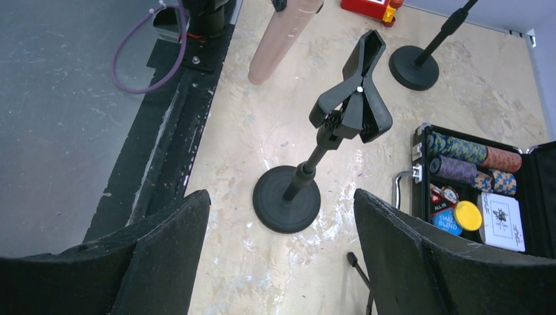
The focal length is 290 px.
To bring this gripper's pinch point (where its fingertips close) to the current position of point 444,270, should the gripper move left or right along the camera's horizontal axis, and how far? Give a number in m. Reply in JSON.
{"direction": "right", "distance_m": 0.039}

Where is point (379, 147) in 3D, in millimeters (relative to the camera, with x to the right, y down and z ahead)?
(178, -25, 527)

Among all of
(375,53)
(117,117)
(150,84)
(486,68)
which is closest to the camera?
(375,53)

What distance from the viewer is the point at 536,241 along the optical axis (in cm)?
47.0

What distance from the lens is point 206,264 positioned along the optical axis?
1.346ft

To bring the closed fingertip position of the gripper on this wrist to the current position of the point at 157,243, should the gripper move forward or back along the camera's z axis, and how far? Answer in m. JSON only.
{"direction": "back", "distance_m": 0.059}

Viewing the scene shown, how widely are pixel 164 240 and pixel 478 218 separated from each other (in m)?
0.54

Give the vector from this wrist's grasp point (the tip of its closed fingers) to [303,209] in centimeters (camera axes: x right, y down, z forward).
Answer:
(3.3, 4.8, 30.0)

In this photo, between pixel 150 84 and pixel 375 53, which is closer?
pixel 375 53

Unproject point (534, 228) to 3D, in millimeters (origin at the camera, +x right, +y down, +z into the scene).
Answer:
(427, 114, 478)

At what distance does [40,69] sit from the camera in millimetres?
469

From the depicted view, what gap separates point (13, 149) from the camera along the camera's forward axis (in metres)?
0.42

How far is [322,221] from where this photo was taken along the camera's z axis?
460mm

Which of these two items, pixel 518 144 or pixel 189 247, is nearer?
pixel 189 247

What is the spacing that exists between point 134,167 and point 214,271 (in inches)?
7.87

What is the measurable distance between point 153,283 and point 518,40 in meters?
0.95

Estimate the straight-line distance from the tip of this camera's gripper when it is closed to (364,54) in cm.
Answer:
12.3

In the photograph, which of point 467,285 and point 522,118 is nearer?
point 467,285

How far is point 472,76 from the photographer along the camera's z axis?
2.081 feet

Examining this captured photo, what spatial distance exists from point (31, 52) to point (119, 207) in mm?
321

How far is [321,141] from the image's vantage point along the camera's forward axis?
0.24m

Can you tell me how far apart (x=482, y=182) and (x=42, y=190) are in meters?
0.70

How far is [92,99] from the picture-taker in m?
0.47

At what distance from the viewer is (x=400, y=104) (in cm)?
57.3

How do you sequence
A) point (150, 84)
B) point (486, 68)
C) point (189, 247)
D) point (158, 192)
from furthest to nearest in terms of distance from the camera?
point (486, 68) → point (150, 84) → point (158, 192) → point (189, 247)

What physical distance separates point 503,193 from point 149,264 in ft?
1.98

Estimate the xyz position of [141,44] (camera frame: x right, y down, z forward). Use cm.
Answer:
(-26.1, -21.5, 51.9)
